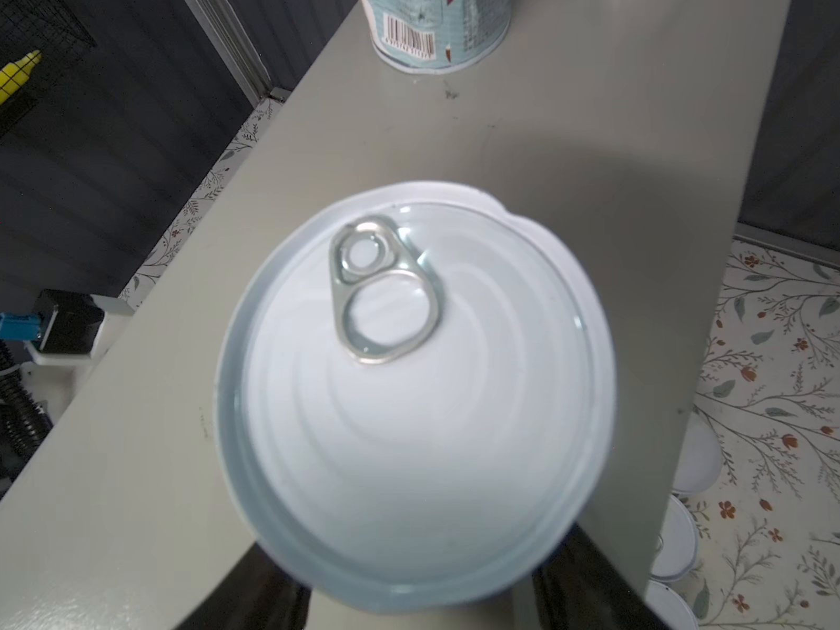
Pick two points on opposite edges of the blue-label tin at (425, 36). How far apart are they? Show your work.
True size: about 6.6 cm
Endpoints: (372, 36), (504, 36)
Apparent size = 504 - 372 = 132 px
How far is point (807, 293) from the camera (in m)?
0.45
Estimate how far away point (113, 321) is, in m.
0.24
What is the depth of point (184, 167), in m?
0.68
